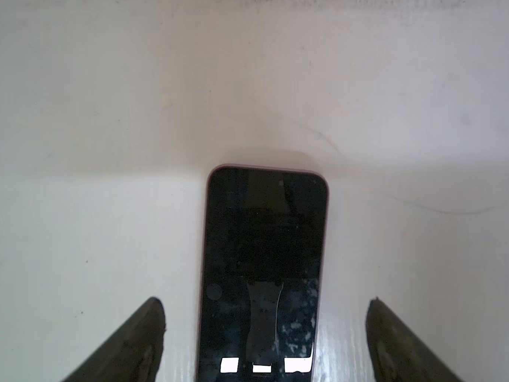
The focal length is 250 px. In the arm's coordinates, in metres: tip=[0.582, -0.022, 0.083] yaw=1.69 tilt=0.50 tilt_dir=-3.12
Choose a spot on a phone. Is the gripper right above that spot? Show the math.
Phone: at (265, 222)
Going straight down, the gripper lands at: (261, 264)
Offset right in the picture ≈ 0.002 m
Offset up in the picture ≈ 0.024 m
Picture right, in the arm's axes = (cos(yaw), sin(yaw)) = (cos(1.69), sin(1.69)) = (-0.119, 0.993)
Picture up, in the arm's axes = (-sin(yaw), cos(yaw)) = (-0.993, -0.119)
Move = offset right × picture right + offset up × picture up = 0.002 × (-0.119, 0.993) + 0.024 × (-0.993, -0.119) = (-0.024, -0.001) m
New position = tip + move = (0.582, -0.022) + (-0.024, -0.001) = (0.558, -0.023) m
Distance to move = √((-0.024)² + (-0.001)²) = 0.024 m
Lined up (within 0.02 m)? 0.024 ≥ 0.02, so no
